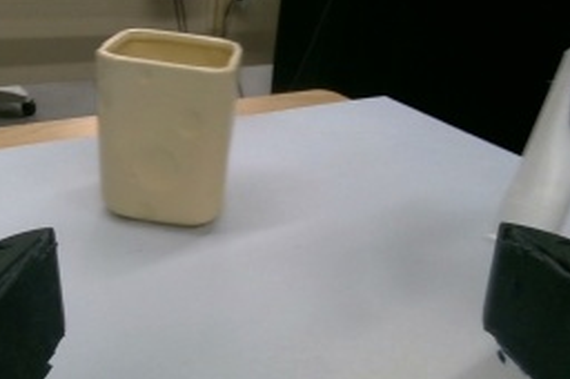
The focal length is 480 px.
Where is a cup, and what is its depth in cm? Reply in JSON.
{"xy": [165, 70], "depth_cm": 26.4}
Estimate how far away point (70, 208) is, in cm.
33.5
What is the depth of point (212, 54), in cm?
33.0
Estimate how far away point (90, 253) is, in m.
0.30
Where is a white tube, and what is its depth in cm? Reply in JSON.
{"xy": [562, 146], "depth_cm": 19.2}
